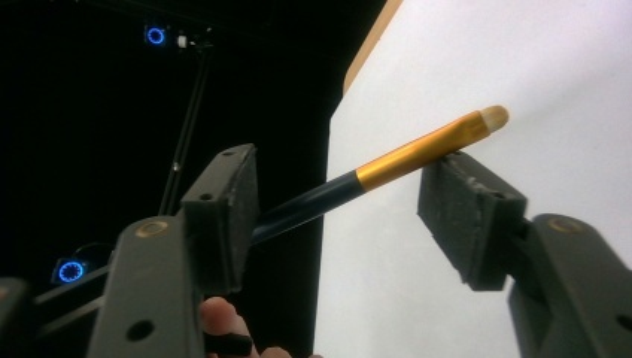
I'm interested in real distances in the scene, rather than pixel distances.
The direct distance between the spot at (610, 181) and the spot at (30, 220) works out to 137.0cm.
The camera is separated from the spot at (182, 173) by 118.6cm.
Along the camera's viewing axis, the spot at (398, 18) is 38.6cm out.
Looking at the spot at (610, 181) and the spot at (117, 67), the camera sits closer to the spot at (610, 181).
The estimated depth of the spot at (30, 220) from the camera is 102.6cm.
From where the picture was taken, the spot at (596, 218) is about 13.9cm away.
